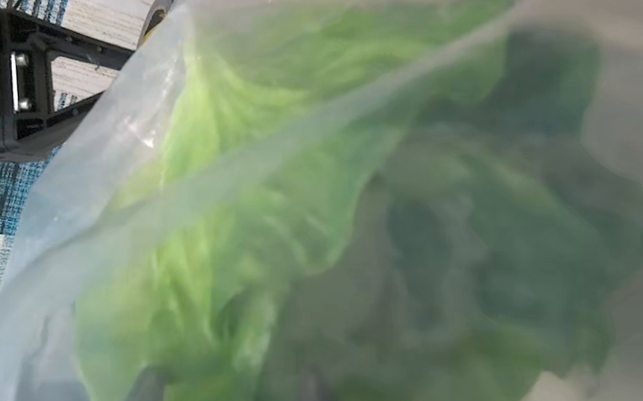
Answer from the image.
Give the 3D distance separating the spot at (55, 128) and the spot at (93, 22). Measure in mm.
362
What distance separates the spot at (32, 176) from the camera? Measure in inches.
21.3
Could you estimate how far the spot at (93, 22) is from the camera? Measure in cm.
48.7
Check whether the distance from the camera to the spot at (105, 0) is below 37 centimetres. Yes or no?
no
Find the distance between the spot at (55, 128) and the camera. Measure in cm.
20.3
